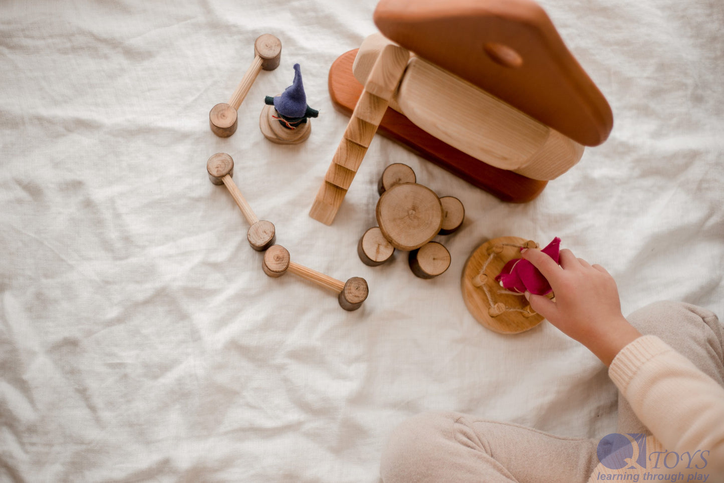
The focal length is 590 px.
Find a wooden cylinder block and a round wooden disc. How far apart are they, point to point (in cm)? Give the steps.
Wooden cylinder block: pixel (409, 215), depth ≈ 57.3 cm
Round wooden disc: pixel (494, 288), depth ≈ 60.8 cm
Offset in the image plane ≈ 11.7 cm
Depth offset = 60.8 − 57.3 = 3.5 cm
Straight-line distance = √(offset in the image plane² + depth offset²) = √(11.7² + 3.5²) = 12.2 cm
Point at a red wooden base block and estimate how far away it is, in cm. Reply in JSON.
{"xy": [431, 144], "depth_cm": 62.8}
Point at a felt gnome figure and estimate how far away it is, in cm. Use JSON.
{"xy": [287, 113], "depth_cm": 56.5}
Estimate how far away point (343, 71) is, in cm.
63.4
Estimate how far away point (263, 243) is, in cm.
57.7
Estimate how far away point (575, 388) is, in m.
0.616
